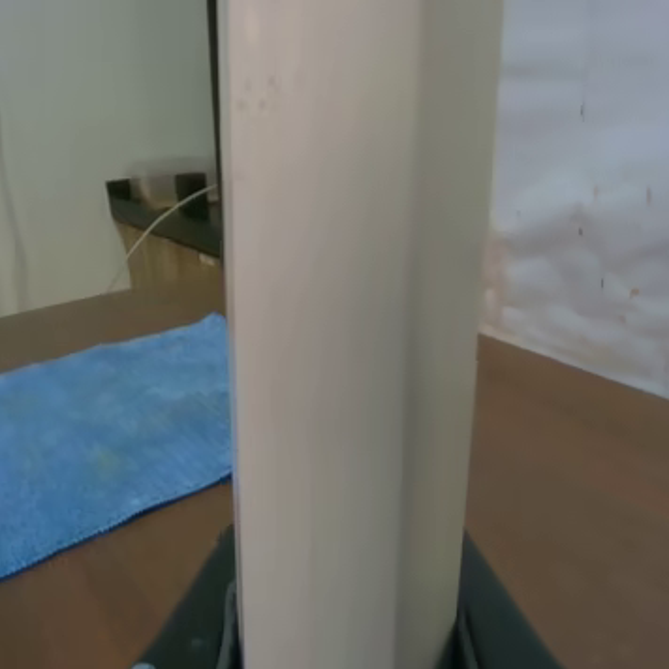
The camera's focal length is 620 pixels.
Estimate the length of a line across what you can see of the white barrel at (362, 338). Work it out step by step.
Physical size ≈ 2.5 cm
Edge pixels: (230, 338), (476, 338)
Size in the image = 476 - 230 = 246 px
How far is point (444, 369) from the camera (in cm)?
6.1
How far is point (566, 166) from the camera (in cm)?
51.1
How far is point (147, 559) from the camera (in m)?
0.342
